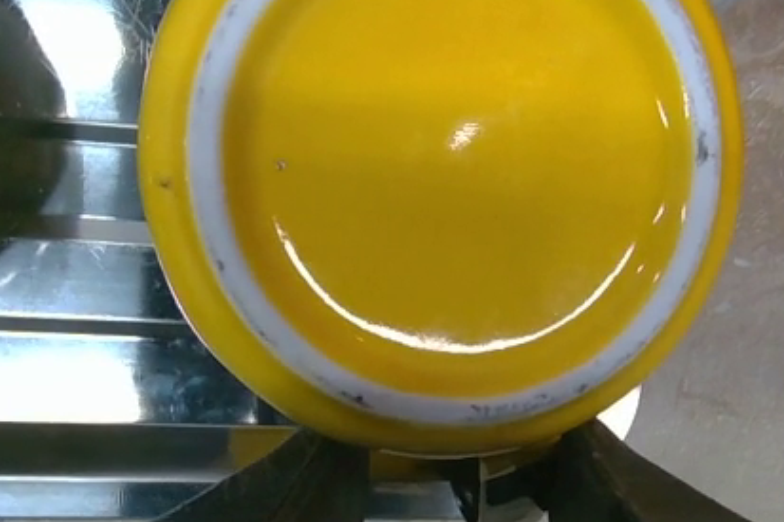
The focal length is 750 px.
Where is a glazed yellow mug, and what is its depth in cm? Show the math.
Position in the image: (441, 139)
Edge pixels: (141, 152), (741, 152)
Apparent size = 741 − 141 = 600 px
True size ≈ 7.8 cm
Distance = focal length × true size / apparent size = 750 × 7.8 / 600 = 9.8 cm
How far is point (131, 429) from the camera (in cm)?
17.7
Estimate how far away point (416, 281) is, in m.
0.096
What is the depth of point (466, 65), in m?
0.092
